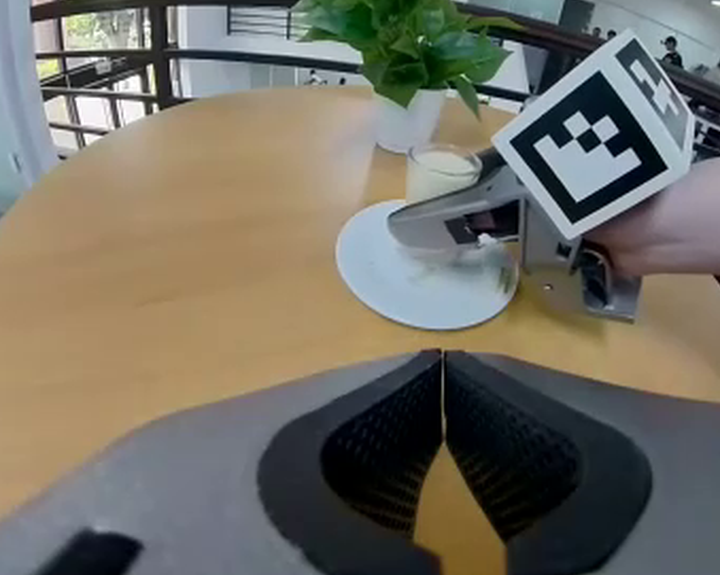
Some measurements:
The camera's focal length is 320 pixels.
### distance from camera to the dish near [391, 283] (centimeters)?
It's 24.4 cm away.

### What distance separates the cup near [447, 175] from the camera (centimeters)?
The depth is 19.8 cm.

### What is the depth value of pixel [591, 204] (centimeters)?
Pixel [591, 204] sits about 11.4 cm away.

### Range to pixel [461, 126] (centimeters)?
About 50.5 cm.

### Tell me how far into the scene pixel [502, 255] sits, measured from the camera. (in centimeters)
The depth is 26.2 cm.

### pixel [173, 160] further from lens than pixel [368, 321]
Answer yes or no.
Yes

